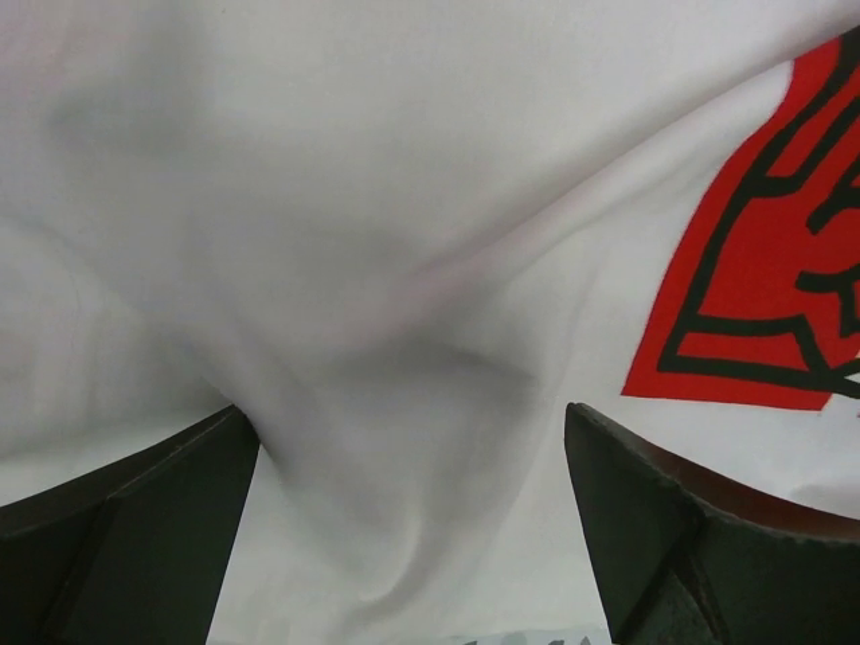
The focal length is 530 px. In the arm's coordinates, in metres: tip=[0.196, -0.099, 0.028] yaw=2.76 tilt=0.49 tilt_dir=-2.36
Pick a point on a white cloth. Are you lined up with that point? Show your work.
White cloth: pixel (393, 218)
Going straight down, the gripper lands at: (398, 376)
Error right in the image: about -0.001 m
Error up in the image: about 0.050 m
Image right, in the arm's axes = (cos(yaw), sin(yaw)) = (cos(2.76), sin(2.76)) = (-0.928, 0.372)
Image up, in the arm's axes = (-sin(yaw), cos(yaw)) = (-0.372, -0.928)
Move = error right * image right + error up * image up = -0.001 * (-0.928, 0.372) + 0.050 * (-0.372, -0.928) = (-0.018, -0.047) m
Target = tip + move = (0.196, -0.099) + (-0.018, -0.047) = (0.178, -0.146) m
Distance to move = sqrt((-0.018)^2 + (-0.047)^2) = 0.050 m
Lined up (within 0.02 m)? 0.050 >= 0.02, so no
